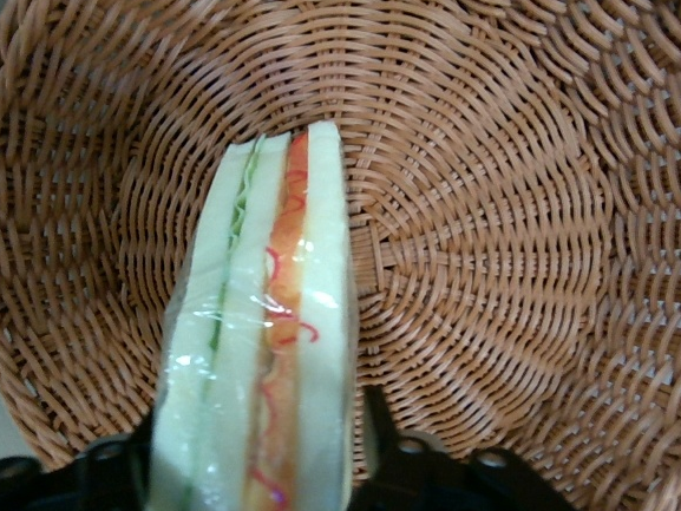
Operator: How far does the camera sit from the sandwich at (269, 364)? (Unit: cm)
Robot: It's about 11.8 cm away.
Operator: Tell me if the spot at pixel (431, 296) is farther away than the spot at pixel (100, 509). Yes or no?
Robot: yes
Operator: Now find how far the spot at pixel (423, 231) is from the sandwich at (269, 364). (Unit: cm)
Robot: Estimated: 9.8 cm.
Operator: Looking at this photo, what's the depth of the spot at pixel (390, 150)? (Unit: cm)
Robot: Maybe 18.9 cm.
Operator: 13 cm — is the spot at pixel (362, 288) closer than that to the camera? Yes or no?
Robot: no
Operator: What's the straight distance from the spot at pixel (388, 367) over to the spot at pixel (390, 150)? (Unit: cm)
Robot: Estimated: 9.3 cm.
Operator: Is the spot at pixel (388, 367) in excess of 13 cm from the lens? Yes or no?
Robot: yes
Operator: From the camera, how far is the spot at pixel (423, 231)? (Unit: cm)
Robot: 19.1 cm.
